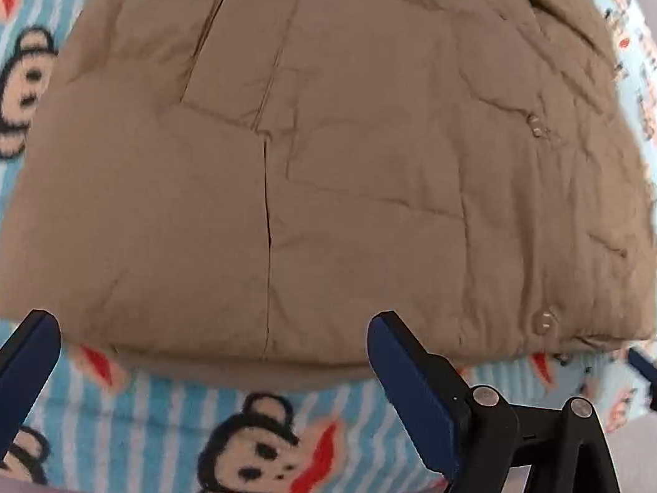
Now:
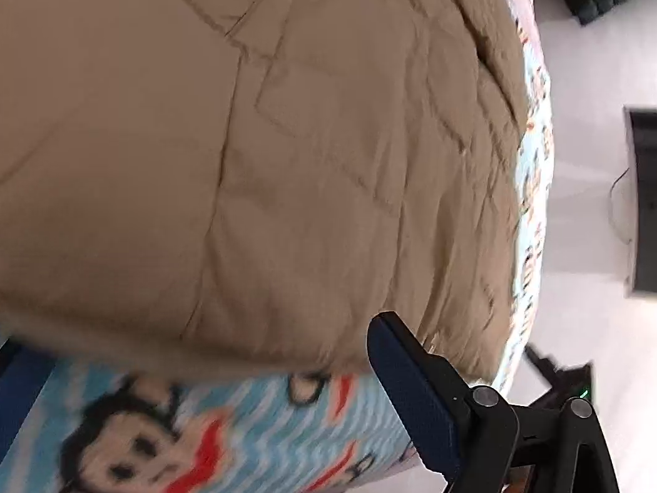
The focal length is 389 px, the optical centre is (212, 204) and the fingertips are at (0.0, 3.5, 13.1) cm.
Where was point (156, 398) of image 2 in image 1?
[275, 413]
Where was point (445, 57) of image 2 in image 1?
[475, 40]
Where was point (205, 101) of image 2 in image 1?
[243, 192]
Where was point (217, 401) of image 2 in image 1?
[324, 409]
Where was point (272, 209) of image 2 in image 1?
[320, 251]
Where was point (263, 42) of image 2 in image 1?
[282, 120]
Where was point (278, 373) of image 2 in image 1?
[367, 377]
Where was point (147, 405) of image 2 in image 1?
[269, 419]
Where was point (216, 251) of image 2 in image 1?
[276, 292]
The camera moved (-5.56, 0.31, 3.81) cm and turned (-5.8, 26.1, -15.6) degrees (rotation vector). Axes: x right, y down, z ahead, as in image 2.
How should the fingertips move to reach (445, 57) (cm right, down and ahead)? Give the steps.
Match in image 1: (475, 40)
Lens distortion: too large to triangulate
Depth: about 22.3 cm
Right of the camera: about 16.3 cm
Down from the camera: about -10.3 cm
Offset = (right, down, depth) - fingertips = (16.3, -10.3, 22.3) - (0.0, 3.5, 13.1) = (16.3, -13.8, 9.2) cm
Between the fingers? no
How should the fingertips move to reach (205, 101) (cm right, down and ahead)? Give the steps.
Match in image 1: (243, 192)
Lens distortion: small
Corrected for the turn = (243, 192) rotated by (5.8, -26.1, 15.6) degrees = (68, 134)
Parallax in x = 68 - 205 = -137 px
Pixels from centre = 68 - 212 = -144 px
Depth = (focal length * move right - pixels from centre * move ahead) / parallax = (389 * (-5.56) - (-144) * 3.81) / (-137) = (-2162.84 - (-548.64)) / (-137) = -1614.2 / (-137) = 11.8 cm
Right of the camera = (x - centre x) * depth / focal length = (205 - 212) * 11.8 / 389 = -0.2 cm
Down from the camera = (y - centre y) * depth / focal length = (101 - 204) * 11.8 / 389 = -3.1 cm
Offset = (right, down, depth) - fingertips = (-0.2, -3.1, 11.8) - (0.0, 3.5, 13.1) = (-0.2, -6.6, -1.3) cm
Between the fingers? no
